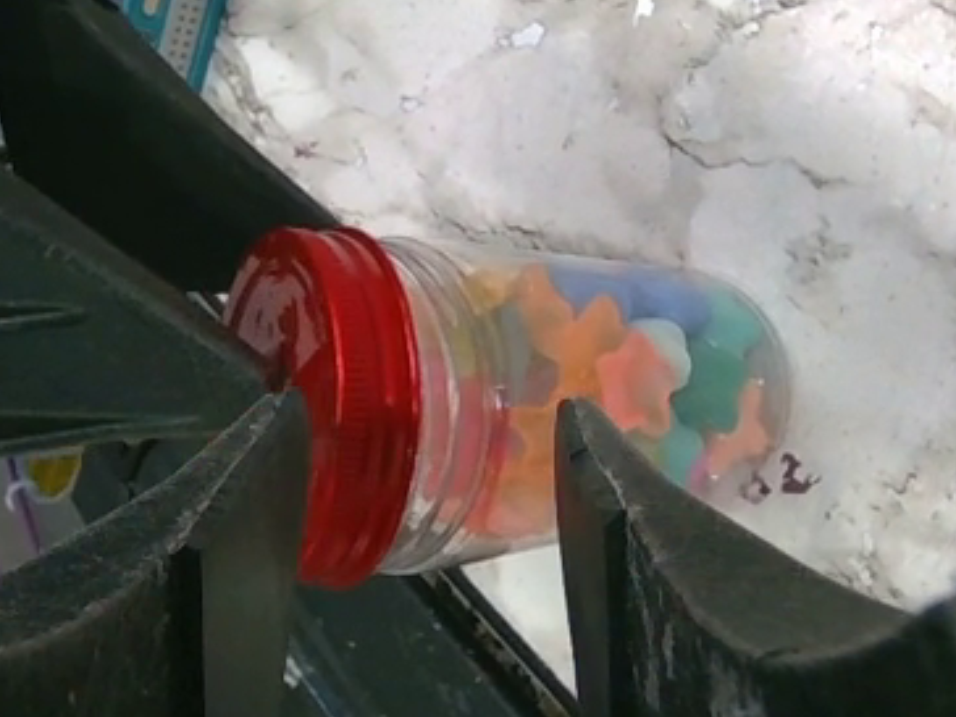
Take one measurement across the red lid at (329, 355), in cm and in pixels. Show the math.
True span ≈ 5.6 cm
Endpoints: (293, 229), (386, 549)
Span in the image = √((386 − 293)² + (549 − 229)²) = 333 px
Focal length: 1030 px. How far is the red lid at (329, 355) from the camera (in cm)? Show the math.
Depth = focal length × true span / span in the image = 1030 × 5.6 / 333 = 17.3 cm
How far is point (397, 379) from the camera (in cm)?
16.3
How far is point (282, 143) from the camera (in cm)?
40.1
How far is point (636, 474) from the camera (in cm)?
11.6
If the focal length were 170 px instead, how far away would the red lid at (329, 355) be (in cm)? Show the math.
Depth = focal length × true span / span in the image = 170 × 5.6 / 333 = 2.9 cm
